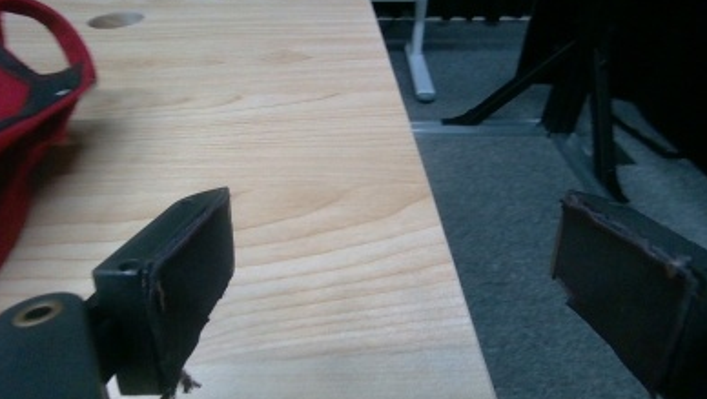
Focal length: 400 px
What's the depth of the surface at (57, 119) in this frame? about 183 mm
What's the depth of the surface at (297, 37) in this frame? about 344 mm
What's the depth of the surface at (208, 101) in this frame? about 260 mm
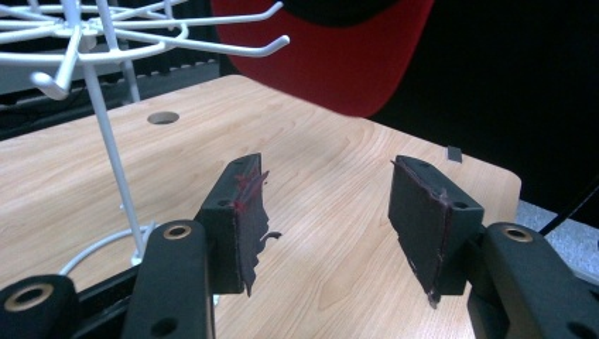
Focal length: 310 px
What's the depth of the surface at (242, 119) in this frame? about 531 mm
What's the depth of the surface at (98, 189) in this frame? about 353 mm
What's the depth of the surface at (536, 201) in this frame? about 1180 mm
